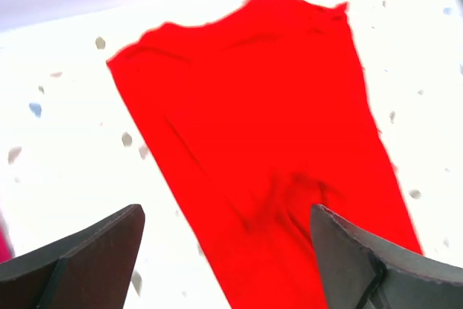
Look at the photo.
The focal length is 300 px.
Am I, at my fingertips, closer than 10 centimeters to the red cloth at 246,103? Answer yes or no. No
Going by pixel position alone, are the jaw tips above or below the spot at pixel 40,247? Above
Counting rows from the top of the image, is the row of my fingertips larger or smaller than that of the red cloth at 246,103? Larger
